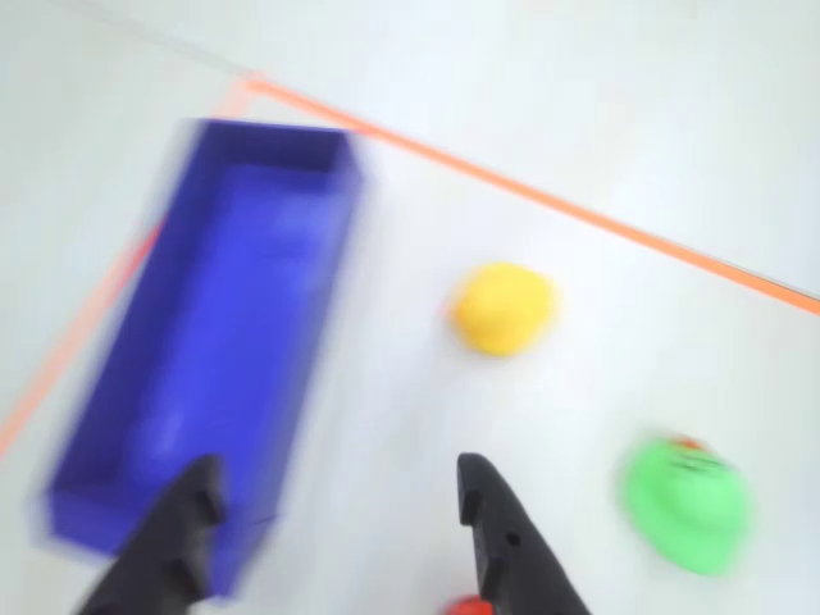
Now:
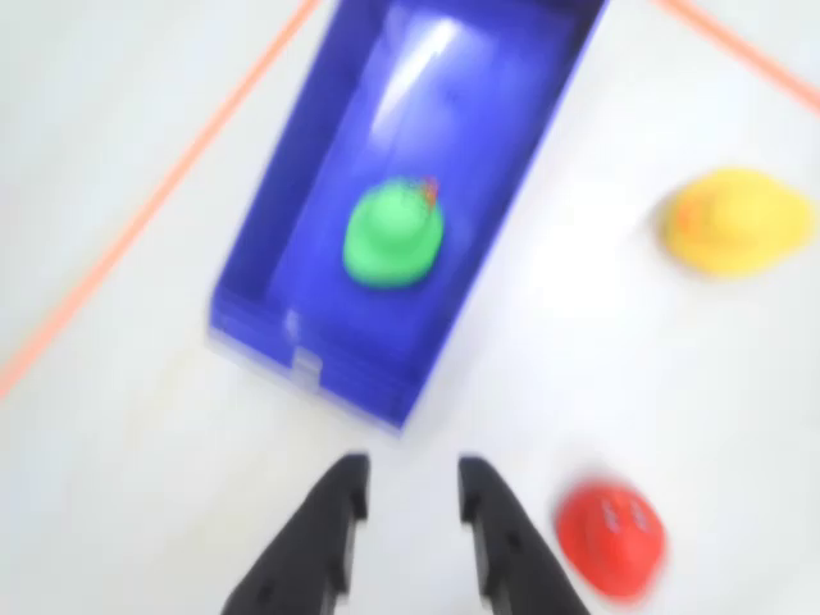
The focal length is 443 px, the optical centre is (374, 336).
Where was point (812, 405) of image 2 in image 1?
[623, 453]
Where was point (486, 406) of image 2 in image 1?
[332, 555]
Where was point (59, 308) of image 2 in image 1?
out of view
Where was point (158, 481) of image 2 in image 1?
out of view
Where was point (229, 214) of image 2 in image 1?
[59, 432]
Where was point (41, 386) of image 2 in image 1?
out of view
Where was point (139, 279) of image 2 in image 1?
out of view
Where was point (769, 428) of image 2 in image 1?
[591, 489]
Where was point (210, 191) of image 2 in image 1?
[40, 415]
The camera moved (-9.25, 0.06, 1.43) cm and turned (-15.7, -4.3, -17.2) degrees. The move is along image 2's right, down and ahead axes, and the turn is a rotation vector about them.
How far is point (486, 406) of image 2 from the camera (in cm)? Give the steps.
Match in image 1: (332, 555)
Lens distortion: small
Without the rotation = (332, 555) rotated by (15.7, 4.3, 17.2) degrees = (327, 405)
Parallax in x = 327 − 486 = -159 px
Pixels from centre = 327 − 374 = -47 px
Depth = (focal length × move right − pixels from centre × move ahead) / parallax = (443 × (-9.25) − (-47) × 1.43) / (-159) = (-4097.75 − (-67.21)) / (-159) = -4030.54 / (-159) = 25.3 cm
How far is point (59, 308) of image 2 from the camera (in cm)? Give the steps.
Match in image 1: out of view, so can't triangulate
Depth by eye ≈ 32.2 cm
